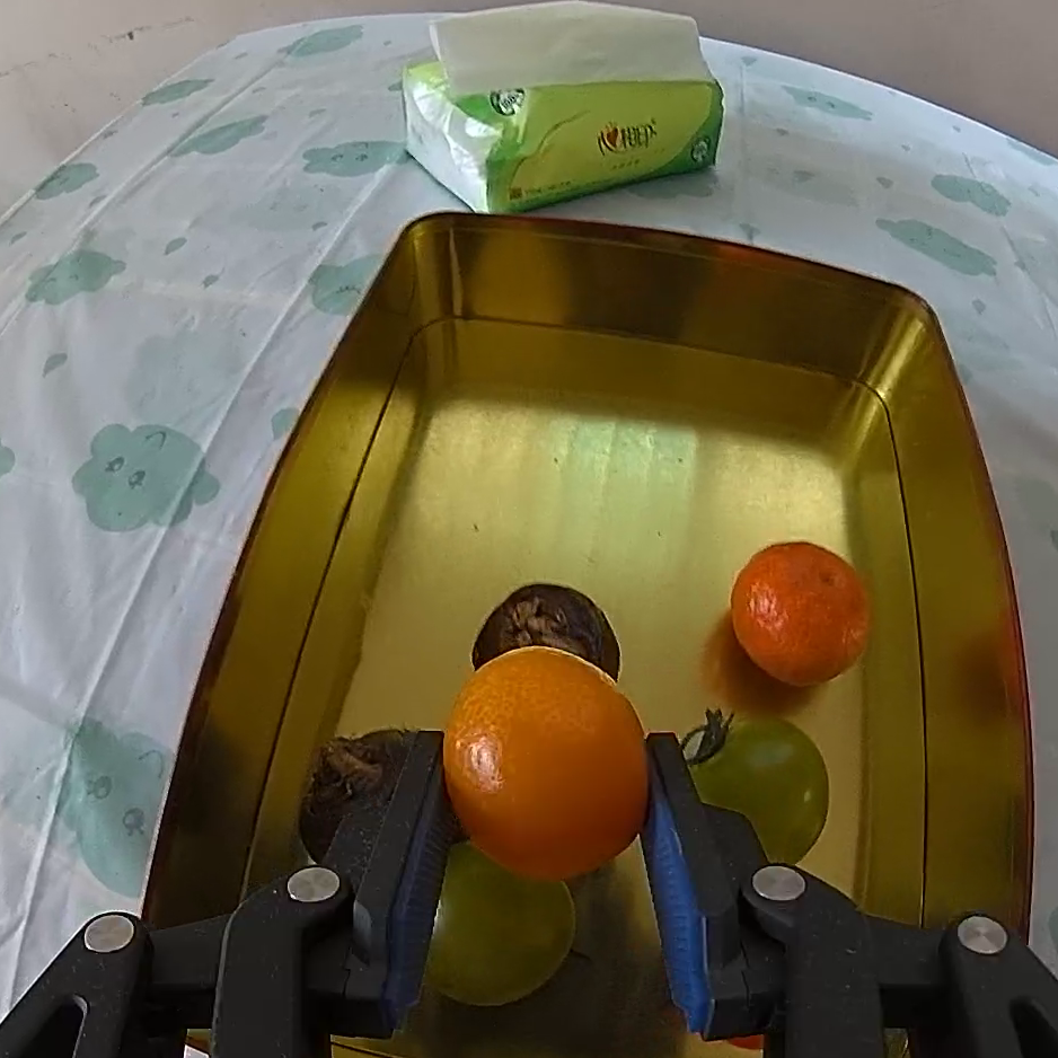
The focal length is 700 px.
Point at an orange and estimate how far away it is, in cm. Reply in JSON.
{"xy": [541, 737], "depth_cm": 10.0}
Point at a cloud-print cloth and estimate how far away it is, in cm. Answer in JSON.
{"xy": [21, 493], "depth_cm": 20.7}
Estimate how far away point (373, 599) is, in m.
0.190
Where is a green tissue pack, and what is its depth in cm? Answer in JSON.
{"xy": [561, 100], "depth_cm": 24.4}
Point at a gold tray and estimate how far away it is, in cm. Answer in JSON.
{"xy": [610, 411], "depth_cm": 22.4}
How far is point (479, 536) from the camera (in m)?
0.201
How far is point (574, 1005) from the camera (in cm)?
14.1
